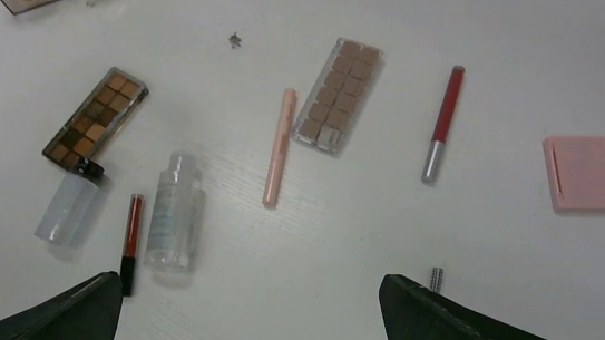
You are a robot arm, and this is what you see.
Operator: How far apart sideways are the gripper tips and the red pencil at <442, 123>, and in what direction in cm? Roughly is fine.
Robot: Right by 19 cm.
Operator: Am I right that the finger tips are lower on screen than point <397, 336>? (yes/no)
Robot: No.
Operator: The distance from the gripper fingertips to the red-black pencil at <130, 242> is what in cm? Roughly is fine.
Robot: Approximately 30 cm.
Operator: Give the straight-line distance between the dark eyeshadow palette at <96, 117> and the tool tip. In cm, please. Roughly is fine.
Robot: Approximately 40 cm.
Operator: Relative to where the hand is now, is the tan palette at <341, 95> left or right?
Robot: Right.
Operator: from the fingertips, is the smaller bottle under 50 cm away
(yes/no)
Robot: Yes.
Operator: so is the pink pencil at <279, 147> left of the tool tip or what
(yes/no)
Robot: No.
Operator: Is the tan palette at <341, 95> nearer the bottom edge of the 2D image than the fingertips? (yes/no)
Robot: No.
